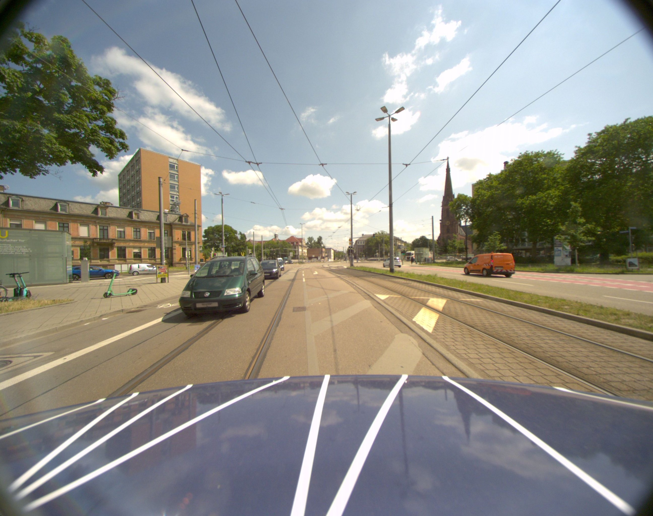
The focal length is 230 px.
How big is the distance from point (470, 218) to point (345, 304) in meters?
53.3

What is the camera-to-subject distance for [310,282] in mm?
16311

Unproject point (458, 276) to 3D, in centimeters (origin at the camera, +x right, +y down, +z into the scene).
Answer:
(1071, 133, 1880)

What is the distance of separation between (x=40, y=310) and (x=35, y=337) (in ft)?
13.9

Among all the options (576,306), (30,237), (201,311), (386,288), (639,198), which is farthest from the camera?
(639,198)

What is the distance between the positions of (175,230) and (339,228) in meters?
46.4

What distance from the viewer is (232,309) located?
20.2ft

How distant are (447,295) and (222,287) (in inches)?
337

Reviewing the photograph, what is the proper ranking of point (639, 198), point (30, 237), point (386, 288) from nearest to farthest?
1. point (386, 288)
2. point (30, 237)
3. point (639, 198)

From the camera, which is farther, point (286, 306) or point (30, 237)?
point (30, 237)

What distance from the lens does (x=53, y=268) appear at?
17254 millimetres

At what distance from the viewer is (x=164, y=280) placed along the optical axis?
1615 centimetres

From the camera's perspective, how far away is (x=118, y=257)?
48.3 meters

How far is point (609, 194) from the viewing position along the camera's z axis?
27194 millimetres

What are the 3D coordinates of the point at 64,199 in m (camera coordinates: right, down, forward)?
(-50.62, -11.74, 44.15)

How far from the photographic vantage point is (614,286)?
1229cm

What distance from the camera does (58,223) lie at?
41.8 m

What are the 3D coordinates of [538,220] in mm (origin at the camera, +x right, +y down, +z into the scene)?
(33635, -6314, 36595)

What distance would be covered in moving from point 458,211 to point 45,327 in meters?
60.3

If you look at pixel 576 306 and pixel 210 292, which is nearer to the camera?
pixel 210 292

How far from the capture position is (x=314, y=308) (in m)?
7.80

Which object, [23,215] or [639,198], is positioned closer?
[639,198]

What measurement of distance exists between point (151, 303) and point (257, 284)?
498 cm
